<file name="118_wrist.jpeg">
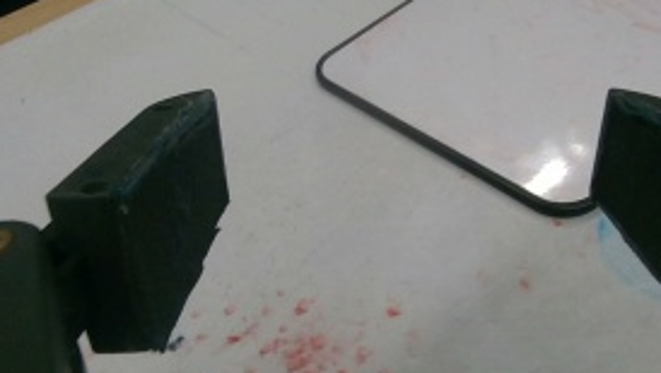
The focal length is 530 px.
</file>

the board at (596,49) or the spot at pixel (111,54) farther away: spot at pixel (111,54)
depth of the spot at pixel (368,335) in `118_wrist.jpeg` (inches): 6.9
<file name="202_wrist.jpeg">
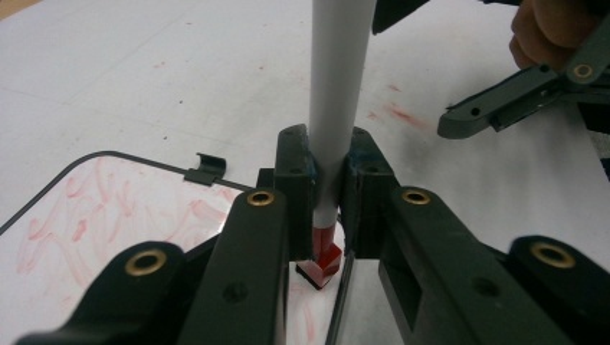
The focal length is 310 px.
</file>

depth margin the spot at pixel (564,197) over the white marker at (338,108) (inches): 3.6
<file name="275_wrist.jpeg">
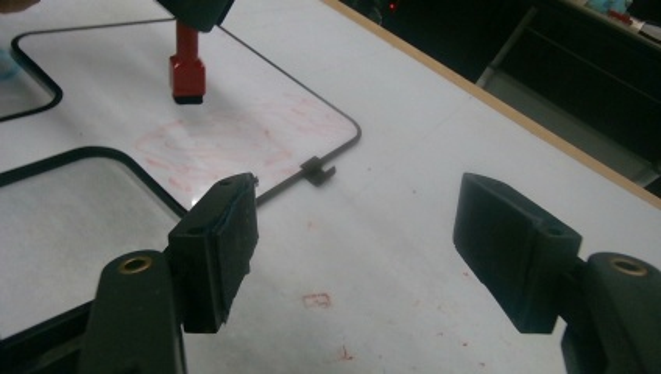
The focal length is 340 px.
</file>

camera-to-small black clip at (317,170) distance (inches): 8.9
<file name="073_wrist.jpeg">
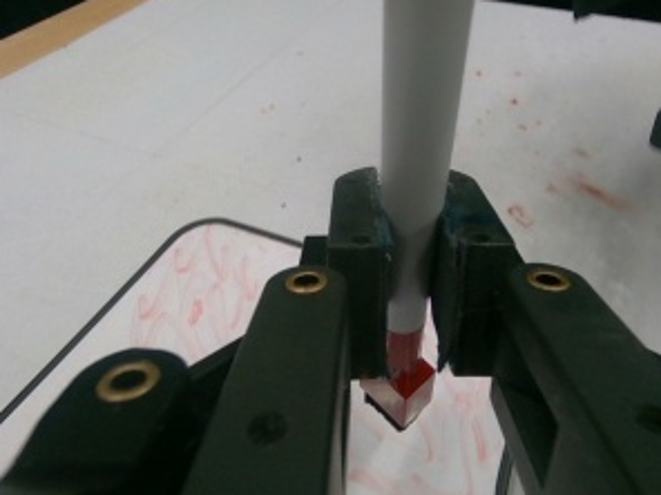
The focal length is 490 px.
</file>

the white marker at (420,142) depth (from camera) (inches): 3.0
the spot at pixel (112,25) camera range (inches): 15.6
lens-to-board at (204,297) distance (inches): 7.9
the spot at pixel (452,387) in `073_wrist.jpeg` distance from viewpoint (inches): 6.6
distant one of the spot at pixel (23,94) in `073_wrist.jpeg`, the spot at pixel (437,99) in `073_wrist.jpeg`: spot at pixel (23,94) in `073_wrist.jpeg`
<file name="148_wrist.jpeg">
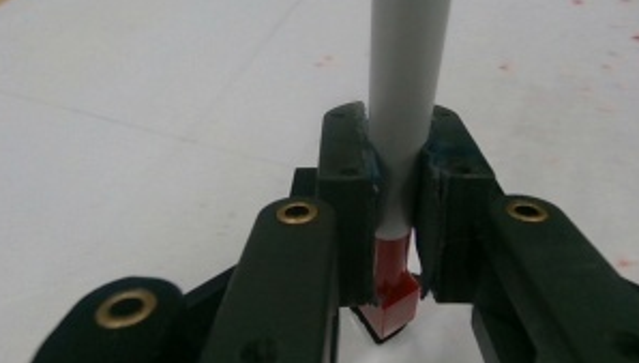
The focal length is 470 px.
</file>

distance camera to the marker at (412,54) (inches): 2.8
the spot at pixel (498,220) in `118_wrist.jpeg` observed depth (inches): 7.5
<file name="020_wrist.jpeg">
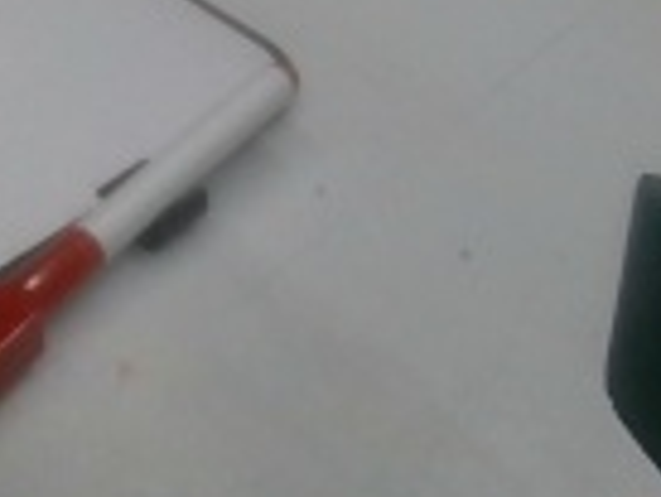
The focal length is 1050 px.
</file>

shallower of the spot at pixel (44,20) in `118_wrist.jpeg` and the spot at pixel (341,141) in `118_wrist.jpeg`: spot at pixel (341,141) in `118_wrist.jpeg`
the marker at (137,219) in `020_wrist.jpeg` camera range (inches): 8.7
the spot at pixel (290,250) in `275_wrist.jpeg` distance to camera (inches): 7.1
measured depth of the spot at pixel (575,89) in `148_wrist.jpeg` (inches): 7.5
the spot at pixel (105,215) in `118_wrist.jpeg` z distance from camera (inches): 2.9
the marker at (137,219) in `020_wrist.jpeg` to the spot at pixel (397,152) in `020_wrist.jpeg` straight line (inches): 3.1
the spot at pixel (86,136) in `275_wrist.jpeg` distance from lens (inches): 7.3
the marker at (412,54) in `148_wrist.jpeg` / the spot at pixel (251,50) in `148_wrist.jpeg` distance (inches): 6.5
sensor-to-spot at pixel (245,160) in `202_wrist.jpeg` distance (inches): 7.2
